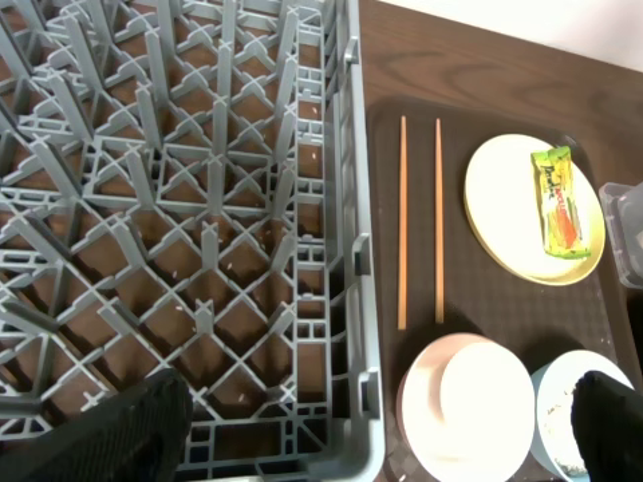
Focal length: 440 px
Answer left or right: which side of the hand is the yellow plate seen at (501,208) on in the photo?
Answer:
Right.
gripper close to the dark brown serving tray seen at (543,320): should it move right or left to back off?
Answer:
Left.
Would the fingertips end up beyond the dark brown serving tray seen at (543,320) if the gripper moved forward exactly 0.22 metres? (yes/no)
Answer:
No.
